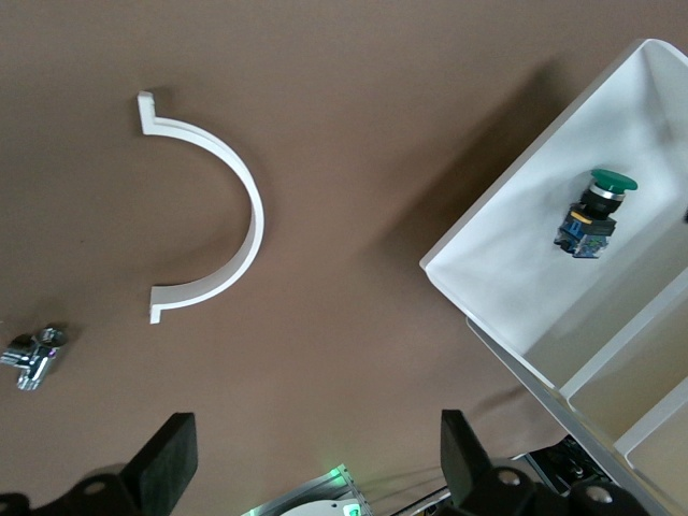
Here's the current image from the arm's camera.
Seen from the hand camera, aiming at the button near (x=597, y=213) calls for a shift up.
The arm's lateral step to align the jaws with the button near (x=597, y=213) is 0.24 m right.
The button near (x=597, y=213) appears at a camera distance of 0.38 m.
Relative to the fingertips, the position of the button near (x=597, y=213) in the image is higher.
